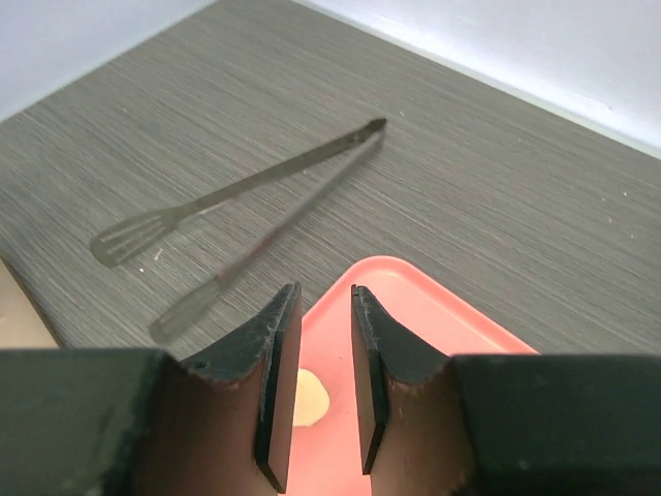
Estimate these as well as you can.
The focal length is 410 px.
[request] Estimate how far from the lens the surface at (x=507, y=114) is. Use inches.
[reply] Approx. 17 inches.
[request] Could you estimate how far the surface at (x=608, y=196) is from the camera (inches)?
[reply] Approx. 14 inches.
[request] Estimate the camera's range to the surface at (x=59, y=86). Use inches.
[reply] Approx. 17 inches.
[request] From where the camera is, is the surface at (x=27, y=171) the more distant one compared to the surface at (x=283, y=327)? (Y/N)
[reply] Y.
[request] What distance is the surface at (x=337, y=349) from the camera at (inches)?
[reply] Approx. 11 inches.
